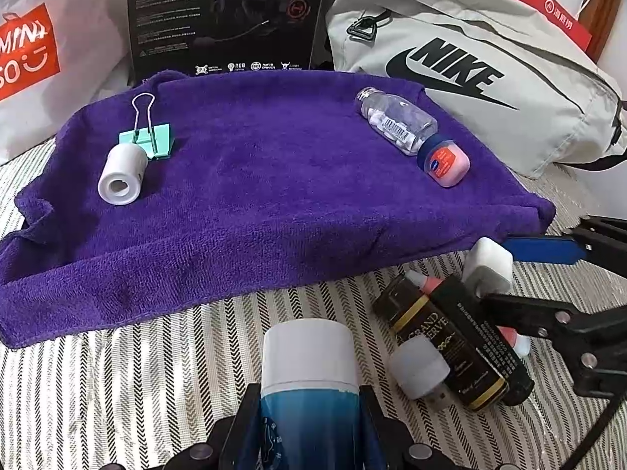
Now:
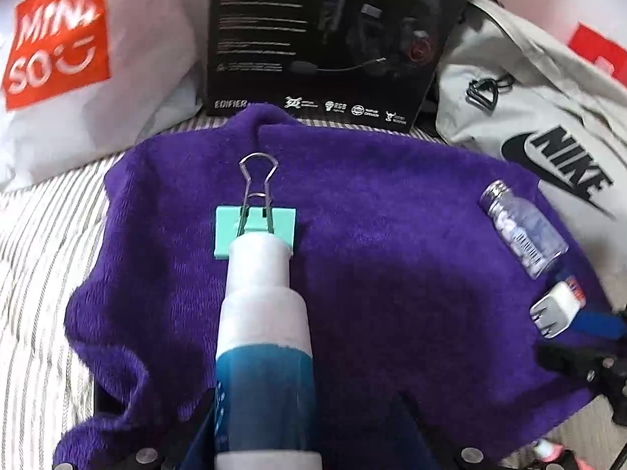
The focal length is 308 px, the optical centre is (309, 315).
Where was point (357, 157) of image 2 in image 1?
[235, 91]
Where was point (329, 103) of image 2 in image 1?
[231, 65]
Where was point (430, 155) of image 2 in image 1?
[302, 79]
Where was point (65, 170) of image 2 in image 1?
[33, 145]
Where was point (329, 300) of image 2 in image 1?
[189, 173]
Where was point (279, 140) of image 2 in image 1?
[173, 90]
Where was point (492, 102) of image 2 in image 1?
[371, 34]
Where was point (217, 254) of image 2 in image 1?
hidden
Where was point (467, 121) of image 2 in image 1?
[355, 56]
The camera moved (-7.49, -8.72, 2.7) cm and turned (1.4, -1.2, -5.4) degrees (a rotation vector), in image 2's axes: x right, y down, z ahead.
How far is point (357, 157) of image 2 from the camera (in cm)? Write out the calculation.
Match in image 1: (235, 91)
Lens distortion: too large to triangulate
Estimated depth ≈ 19.1 cm
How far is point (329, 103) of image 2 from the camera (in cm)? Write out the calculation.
Match in image 1: (231, 65)
Lens distortion: too large to triangulate
Estimated depth ≈ 23.5 cm
